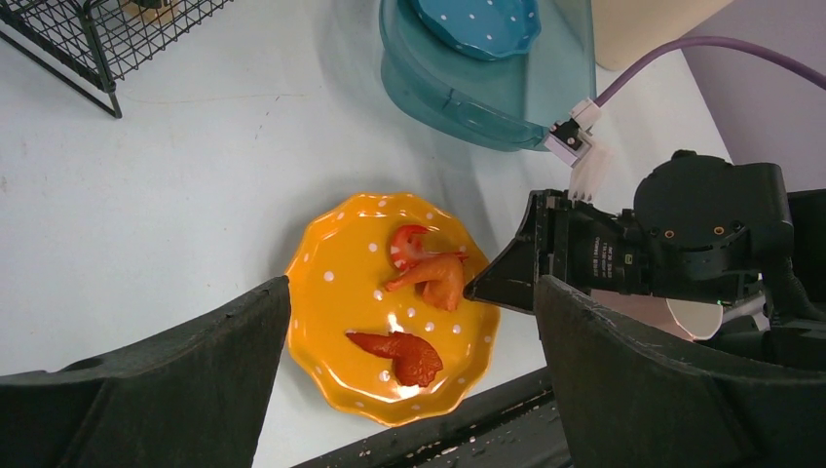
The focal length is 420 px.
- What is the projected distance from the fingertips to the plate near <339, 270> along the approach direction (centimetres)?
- ~12.3 centimetres.
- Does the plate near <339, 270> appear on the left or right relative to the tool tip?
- Left.
